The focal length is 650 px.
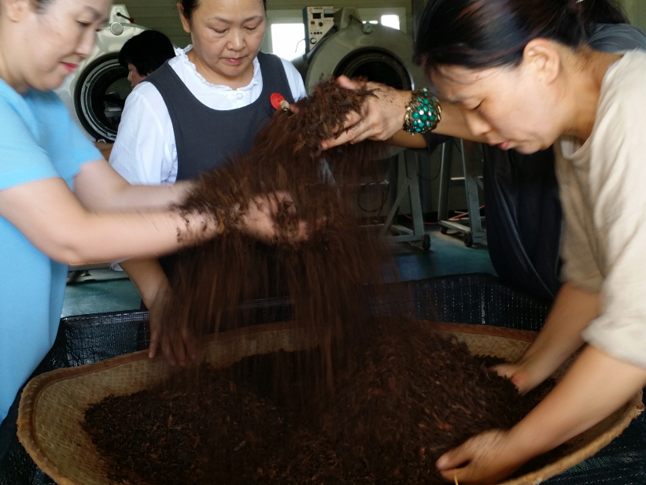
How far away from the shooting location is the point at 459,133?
141 cm

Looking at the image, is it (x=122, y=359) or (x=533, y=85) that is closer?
(x=533, y=85)

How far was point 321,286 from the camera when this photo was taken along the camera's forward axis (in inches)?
43.6

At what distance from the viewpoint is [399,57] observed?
17.0 feet

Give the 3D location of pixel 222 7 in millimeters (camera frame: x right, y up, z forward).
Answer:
(-242, 567, 1566)

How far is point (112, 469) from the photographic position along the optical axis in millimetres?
942

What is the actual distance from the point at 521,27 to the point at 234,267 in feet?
1.90

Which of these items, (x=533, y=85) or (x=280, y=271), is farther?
(x=280, y=271)

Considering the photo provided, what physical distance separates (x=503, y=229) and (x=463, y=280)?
0.61ft

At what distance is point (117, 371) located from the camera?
121 centimetres

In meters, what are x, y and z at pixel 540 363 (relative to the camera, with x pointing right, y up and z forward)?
(0.37, -0.21, 1.10)

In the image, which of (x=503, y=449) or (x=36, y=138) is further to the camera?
(x=36, y=138)

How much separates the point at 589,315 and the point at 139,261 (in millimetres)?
982

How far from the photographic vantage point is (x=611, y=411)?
790 mm

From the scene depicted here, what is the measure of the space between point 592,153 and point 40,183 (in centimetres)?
76

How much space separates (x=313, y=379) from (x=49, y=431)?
0.43 m

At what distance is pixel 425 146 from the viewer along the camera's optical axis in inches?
60.9

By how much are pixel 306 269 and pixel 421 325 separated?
255 millimetres

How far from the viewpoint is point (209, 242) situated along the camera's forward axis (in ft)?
3.54

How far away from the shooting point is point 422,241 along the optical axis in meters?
4.98

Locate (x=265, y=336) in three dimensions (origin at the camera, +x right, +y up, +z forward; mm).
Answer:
(-115, -189, 1317)
